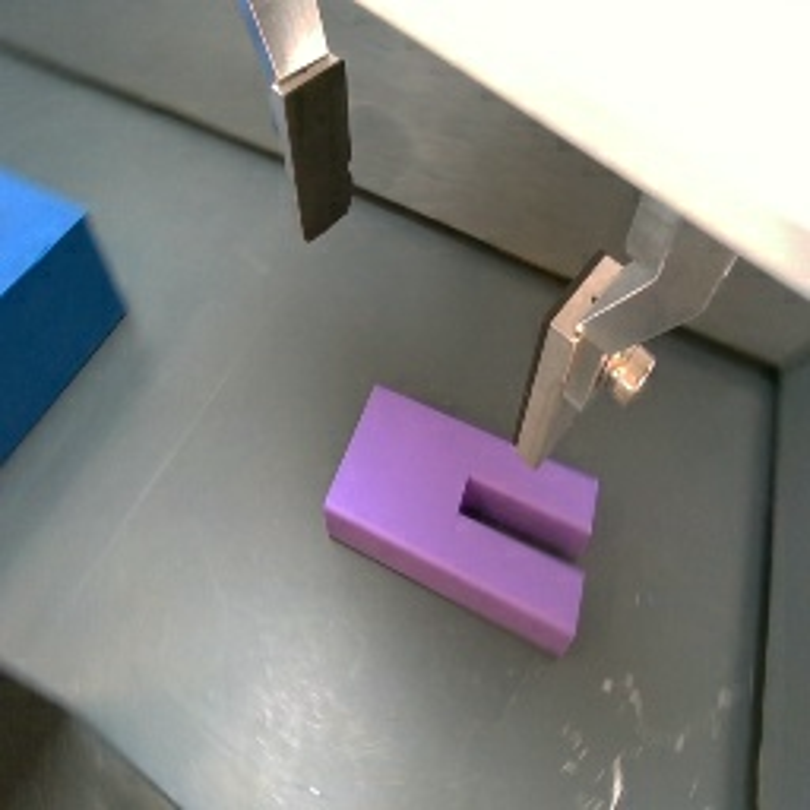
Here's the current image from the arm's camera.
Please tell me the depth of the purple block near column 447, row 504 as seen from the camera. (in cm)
The camera is 19.6 centimetres from the purple block near column 447, row 504.
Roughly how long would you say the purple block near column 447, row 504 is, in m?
It's about 0.100 metres long.
